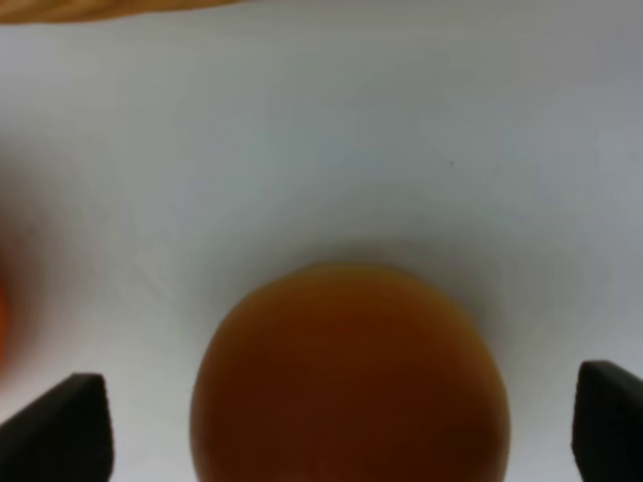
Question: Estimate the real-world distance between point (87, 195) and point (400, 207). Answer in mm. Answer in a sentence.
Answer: I'd say 81 mm.

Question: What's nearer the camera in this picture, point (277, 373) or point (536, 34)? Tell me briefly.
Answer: point (277, 373)

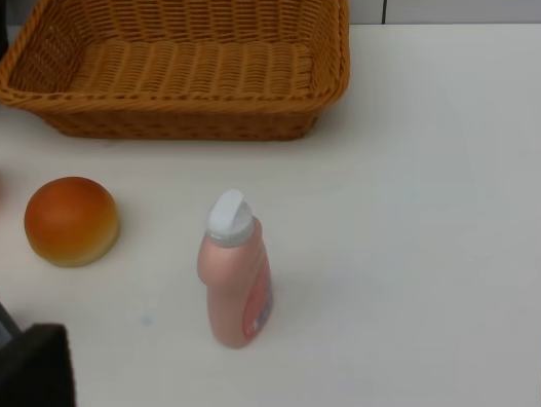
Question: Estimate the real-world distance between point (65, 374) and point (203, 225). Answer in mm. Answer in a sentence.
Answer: I'd say 373 mm.

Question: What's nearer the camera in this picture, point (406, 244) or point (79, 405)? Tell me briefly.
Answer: point (79, 405)

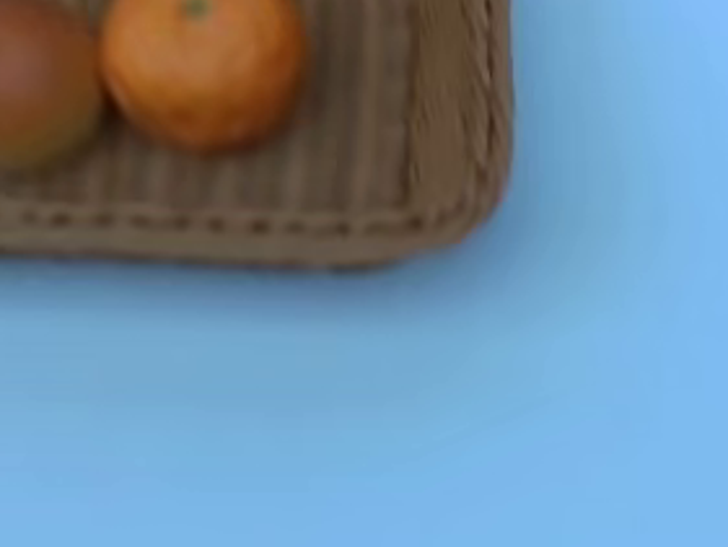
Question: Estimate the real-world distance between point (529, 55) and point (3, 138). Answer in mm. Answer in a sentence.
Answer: I'd say 214 mm.

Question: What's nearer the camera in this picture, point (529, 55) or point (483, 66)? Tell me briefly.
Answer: point (483, 66)

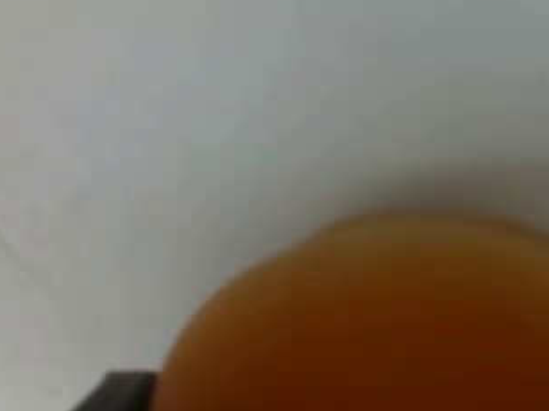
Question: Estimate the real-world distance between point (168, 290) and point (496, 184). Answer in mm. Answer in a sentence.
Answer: I'd say 45 mm.

